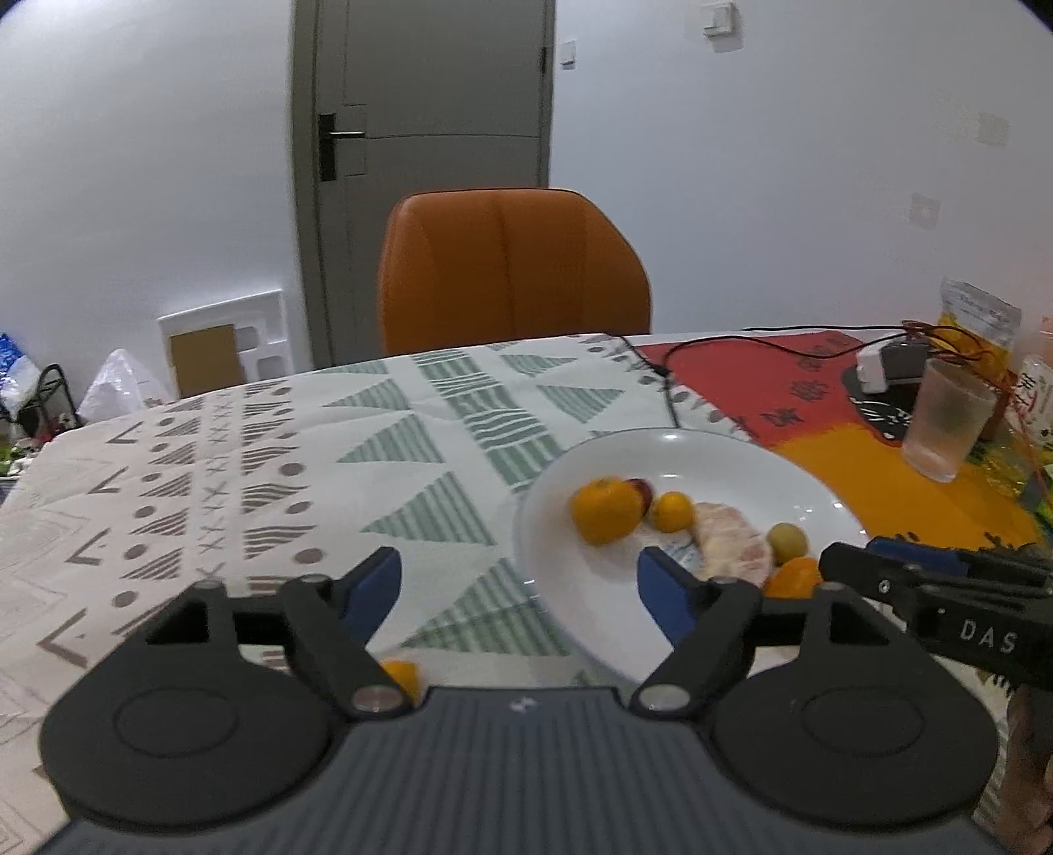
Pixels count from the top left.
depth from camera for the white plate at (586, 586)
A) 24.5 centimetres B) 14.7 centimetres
A)

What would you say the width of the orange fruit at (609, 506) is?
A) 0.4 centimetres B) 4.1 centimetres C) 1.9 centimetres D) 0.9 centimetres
B)

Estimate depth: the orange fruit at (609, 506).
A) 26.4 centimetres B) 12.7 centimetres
A)

